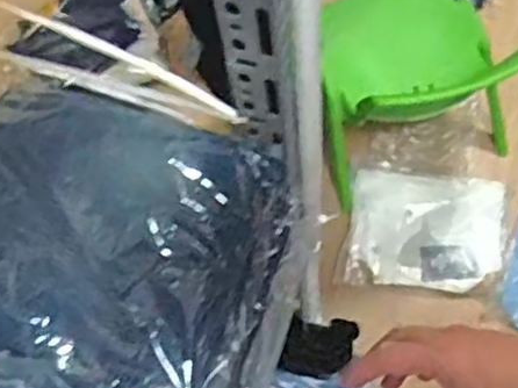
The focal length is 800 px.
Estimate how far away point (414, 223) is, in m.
1.47
